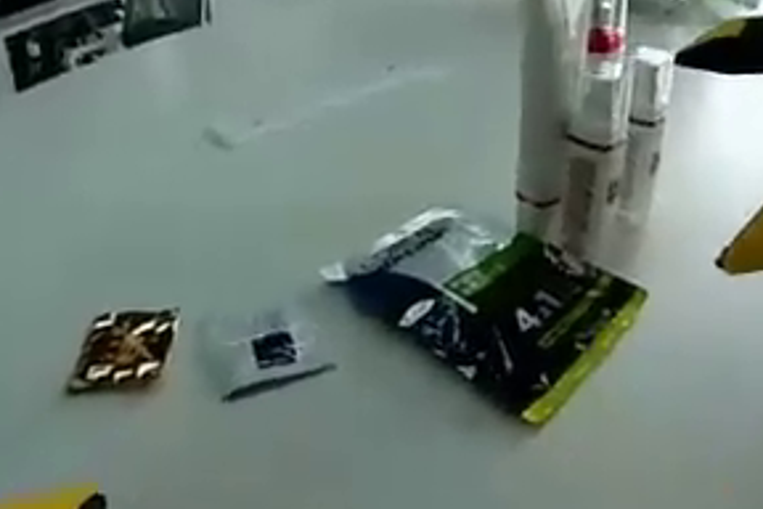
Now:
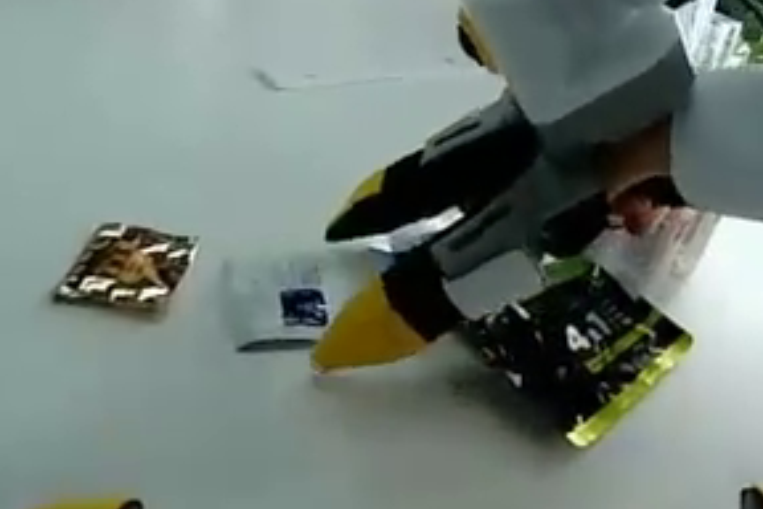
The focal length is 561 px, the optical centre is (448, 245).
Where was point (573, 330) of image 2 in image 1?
[523, 312]
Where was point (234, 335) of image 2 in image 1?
[219, 388]
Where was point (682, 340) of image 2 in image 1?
[636, 296]
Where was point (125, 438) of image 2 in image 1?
[145, 496]
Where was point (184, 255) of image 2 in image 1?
[168, 328]
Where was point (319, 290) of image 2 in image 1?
[286, 331]
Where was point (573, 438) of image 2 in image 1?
[529, 416]
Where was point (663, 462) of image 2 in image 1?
[625, 420]
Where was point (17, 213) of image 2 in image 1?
[23, 325]
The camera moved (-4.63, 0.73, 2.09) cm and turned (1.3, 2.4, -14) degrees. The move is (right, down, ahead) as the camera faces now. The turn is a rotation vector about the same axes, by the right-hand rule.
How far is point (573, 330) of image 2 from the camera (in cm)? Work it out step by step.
Match in image 1: (523, 312)
Lens distortion: small
Without the rotation = (523, 312) rotated by (-1.3, -2.4, 14) degrees = (480, 338)
Shift in x = 480 - 573 = -93 px
Pixels from centre = 480 - 448 = 32 px
Depth = (focal length × move right - pixels from centre × move ahead) / shift = (561 × (-4.63) - 32 × 2.09) / (-93) = (-2597.43 - 66.88) / (-93) = -2664.31 / (-93) = 28.6 cm
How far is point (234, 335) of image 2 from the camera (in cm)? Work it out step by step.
Match in image 1: (219, 388)
Lens distortion: too large to triangulate
Estimated depth ≈ 23.4 cm
